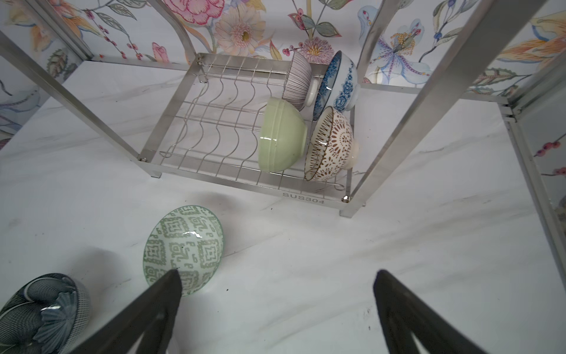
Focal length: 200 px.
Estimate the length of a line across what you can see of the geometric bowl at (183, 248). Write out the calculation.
Actual size ~ 11.3 cm
Edge pixels: (148, 236), (221, 260)
Size in pixels = sqrt((221 - 148)**2 + (260 - 236)**2) = 77 px
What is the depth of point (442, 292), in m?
0.288
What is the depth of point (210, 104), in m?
0.481
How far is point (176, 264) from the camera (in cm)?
31.5
